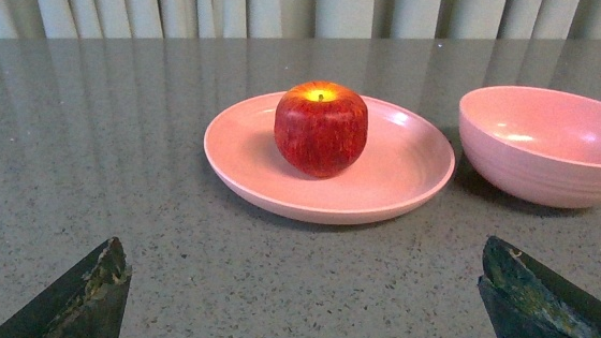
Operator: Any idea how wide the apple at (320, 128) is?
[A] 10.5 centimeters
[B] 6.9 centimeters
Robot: B
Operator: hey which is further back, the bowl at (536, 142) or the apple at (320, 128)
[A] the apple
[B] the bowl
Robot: B
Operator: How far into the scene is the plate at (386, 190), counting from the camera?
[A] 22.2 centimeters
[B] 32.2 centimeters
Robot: B
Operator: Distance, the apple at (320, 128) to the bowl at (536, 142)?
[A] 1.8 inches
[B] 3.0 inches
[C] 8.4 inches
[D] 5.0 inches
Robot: C
